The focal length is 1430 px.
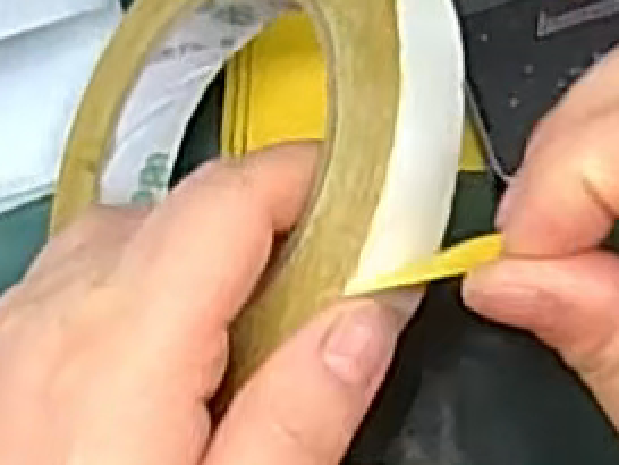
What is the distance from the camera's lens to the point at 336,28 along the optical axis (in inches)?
11.19

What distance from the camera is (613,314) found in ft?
0.79

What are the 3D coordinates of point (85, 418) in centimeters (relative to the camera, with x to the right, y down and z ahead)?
(-3.8, 3.1, 25.2)

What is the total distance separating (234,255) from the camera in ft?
0.87

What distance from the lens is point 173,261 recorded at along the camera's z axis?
26.0cm

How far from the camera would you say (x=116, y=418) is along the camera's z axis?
0.25 meters

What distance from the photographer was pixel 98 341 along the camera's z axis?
0.26 m

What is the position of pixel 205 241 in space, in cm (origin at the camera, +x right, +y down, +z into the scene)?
(-1.9, 0.1, 26.2)

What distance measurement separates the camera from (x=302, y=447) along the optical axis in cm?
25.6

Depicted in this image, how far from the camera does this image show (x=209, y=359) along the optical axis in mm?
262

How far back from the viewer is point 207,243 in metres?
0.26

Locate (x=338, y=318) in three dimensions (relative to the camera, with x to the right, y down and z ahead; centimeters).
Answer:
(0.6, 1.5, 26.1)
